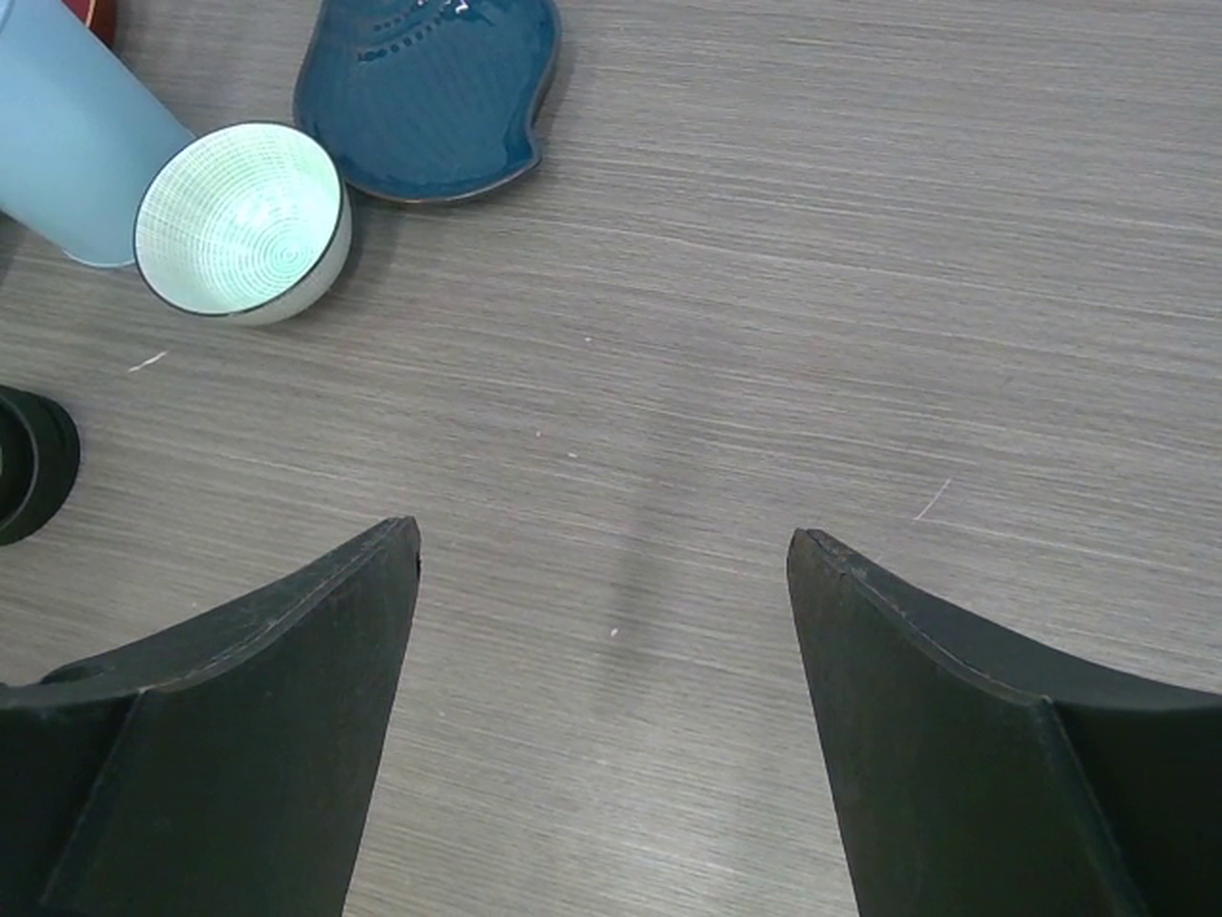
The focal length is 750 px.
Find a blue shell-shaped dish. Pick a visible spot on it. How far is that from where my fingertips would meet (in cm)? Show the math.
Where the fingertips would meet: at (599, 548), depth ≈ 14.9 cm
Blue shell-shaped dish: at (417, 90), depth ≈ 43.3 cm
Forward = object depth - fingertip depth = 43.3 - 14.9 = 28.4 cm
Right of the fingertips ≈ -11.2 cm
Down from the fingertips ≈ -23.2 cm
Distance = sqrt(forward^2 + right^2 + down^2) = sqrt(28.4^2 + (-11.2)^2 + (-23.2)^2) = 38.3 cm
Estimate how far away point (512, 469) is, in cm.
38.5
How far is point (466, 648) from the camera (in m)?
0.364
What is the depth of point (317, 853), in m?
0.101
